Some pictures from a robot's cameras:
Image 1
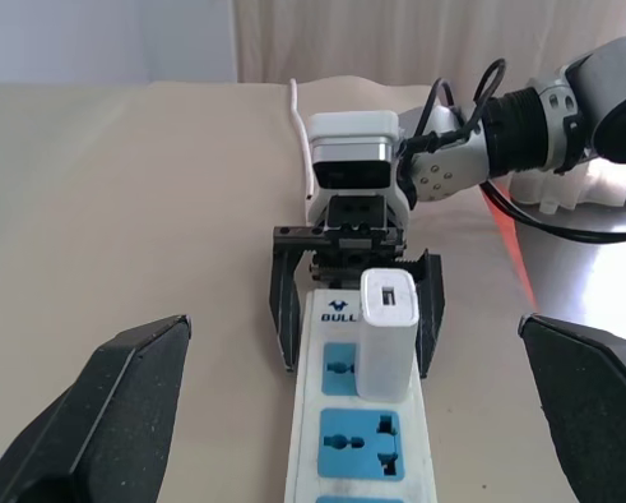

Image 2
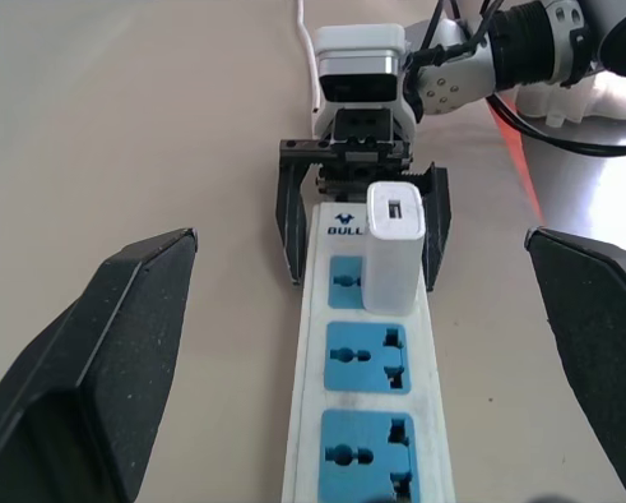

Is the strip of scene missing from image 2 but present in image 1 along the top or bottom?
Top.

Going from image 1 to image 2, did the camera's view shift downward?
Yes.

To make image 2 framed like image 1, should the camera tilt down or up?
Up.

